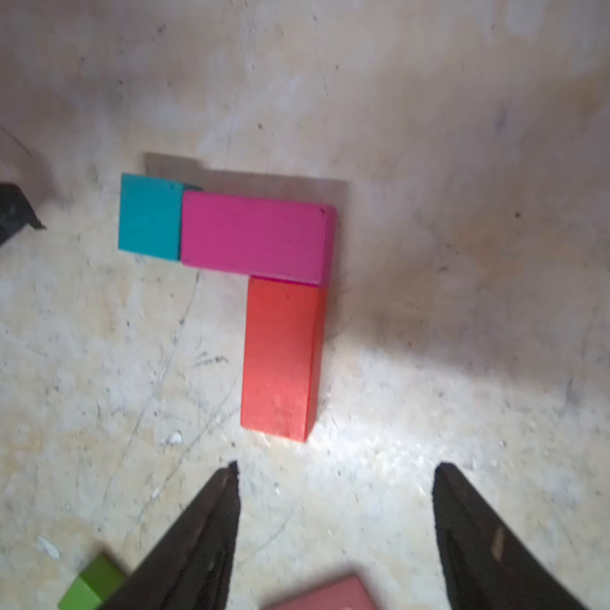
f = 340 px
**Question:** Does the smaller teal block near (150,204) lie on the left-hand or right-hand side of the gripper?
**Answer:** Left

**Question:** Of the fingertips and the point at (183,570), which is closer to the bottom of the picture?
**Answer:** The point at (183,570)

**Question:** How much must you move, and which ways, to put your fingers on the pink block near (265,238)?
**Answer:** Left: 1.0 in, up: 1.9 in, forward: 2.7 in

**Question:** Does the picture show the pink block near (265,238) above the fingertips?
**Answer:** Yes

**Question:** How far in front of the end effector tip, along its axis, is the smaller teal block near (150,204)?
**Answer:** Approx. 3.2 in

